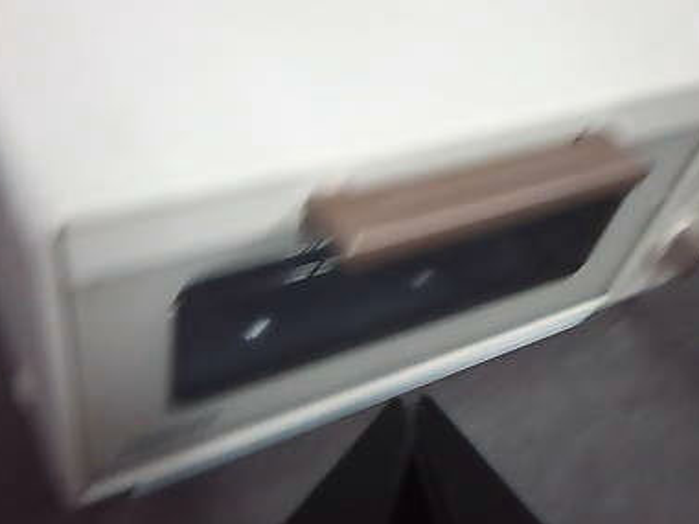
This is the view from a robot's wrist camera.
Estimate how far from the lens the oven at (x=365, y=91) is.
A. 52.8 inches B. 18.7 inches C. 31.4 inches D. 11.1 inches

D

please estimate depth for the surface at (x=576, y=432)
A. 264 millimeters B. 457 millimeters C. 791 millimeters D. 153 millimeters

B

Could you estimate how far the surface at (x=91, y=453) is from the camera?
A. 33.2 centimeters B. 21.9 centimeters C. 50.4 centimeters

A

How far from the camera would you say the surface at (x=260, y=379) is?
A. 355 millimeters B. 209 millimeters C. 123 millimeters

A

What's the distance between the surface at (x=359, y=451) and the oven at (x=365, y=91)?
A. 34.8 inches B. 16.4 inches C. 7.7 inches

C

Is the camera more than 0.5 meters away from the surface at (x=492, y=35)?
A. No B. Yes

A

